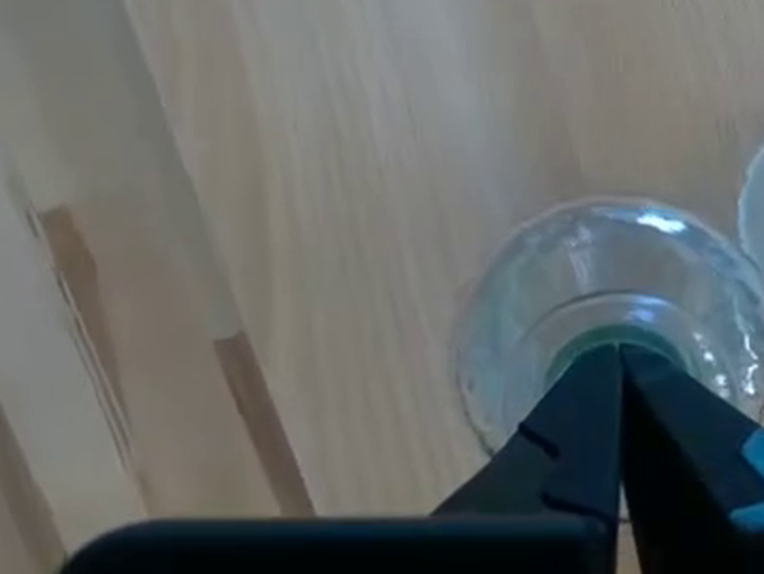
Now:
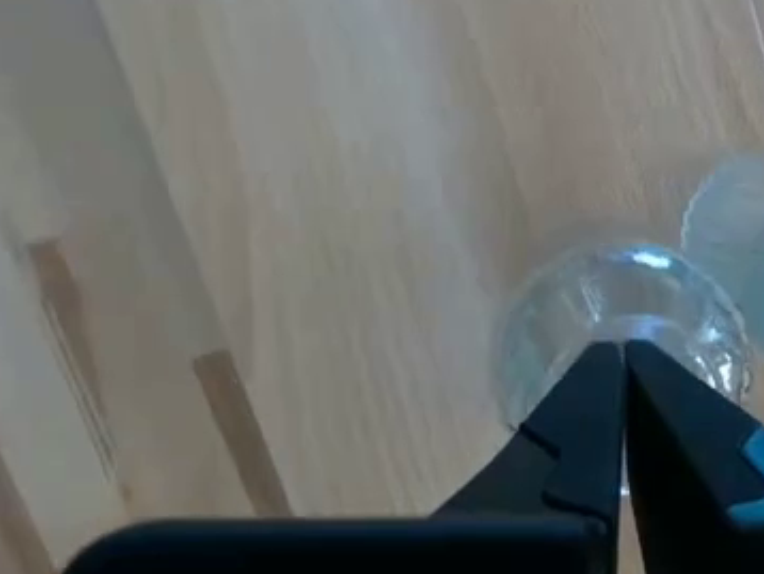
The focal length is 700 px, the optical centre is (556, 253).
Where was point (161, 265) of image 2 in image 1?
[178, 238]
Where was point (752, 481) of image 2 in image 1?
on the gripper
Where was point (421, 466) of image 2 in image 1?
[460, 467]
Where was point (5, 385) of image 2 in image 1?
[18, 366]
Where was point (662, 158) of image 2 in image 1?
[745, 111]
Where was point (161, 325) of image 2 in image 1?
[179, 303]
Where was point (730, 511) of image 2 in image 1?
on the gripper
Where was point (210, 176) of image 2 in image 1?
[222, 133]
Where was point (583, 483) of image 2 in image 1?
on the gripper
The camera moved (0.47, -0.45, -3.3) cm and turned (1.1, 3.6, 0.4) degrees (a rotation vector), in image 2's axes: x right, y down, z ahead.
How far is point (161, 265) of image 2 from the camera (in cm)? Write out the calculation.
Match in image 1: (178, 238)
Lens distortion: small
Without the rotation = (178, 238) rotated by (-1.1, -3.6, -0.4) degrees = (119, 254)
Parallax in x = 119 - 161 = -42 px
Pixels from centre = 119 - 556 = -437 px
Depth = (focal length * move right - pixels from centre * move ahead) / parallax = (700 * 0.47 - (-437) * (-3.3)) / (-42) = (329 - 1442.1) / (-42) = -1113.1 / (-42) = 26.5 cm
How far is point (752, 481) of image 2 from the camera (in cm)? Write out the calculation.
Match in image 1: it moves with the camera, so can't triangulate
Estimated depth ≈ 6.4 cm
